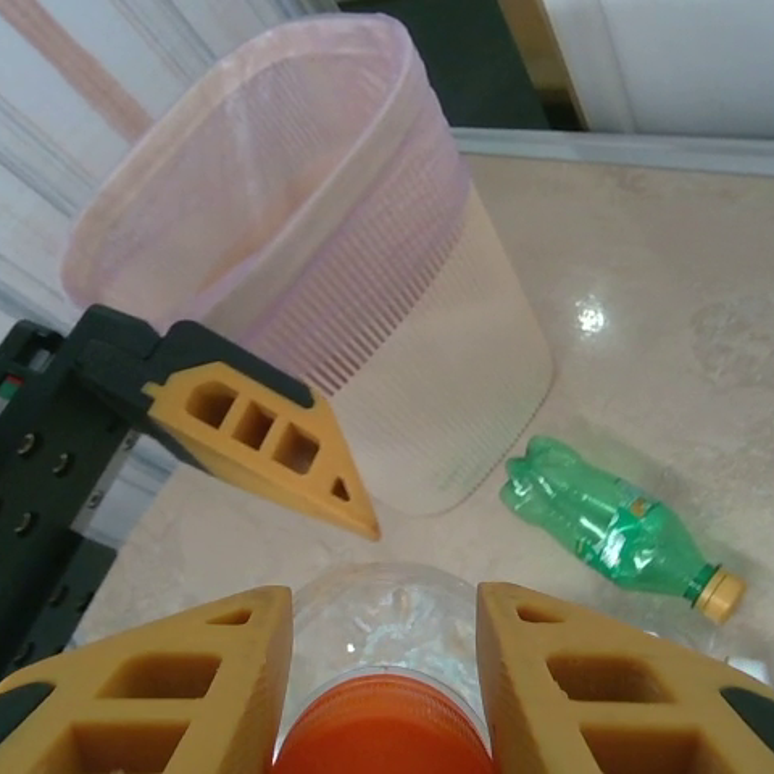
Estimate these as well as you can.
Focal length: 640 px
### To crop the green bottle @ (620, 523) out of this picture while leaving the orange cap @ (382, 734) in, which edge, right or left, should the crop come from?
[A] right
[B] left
[A]

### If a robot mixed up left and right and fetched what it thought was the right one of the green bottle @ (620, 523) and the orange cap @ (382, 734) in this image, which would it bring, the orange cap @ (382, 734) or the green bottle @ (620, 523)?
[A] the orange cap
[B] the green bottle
[A]

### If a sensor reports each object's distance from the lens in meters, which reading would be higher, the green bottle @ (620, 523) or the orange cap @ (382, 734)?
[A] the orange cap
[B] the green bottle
[B]

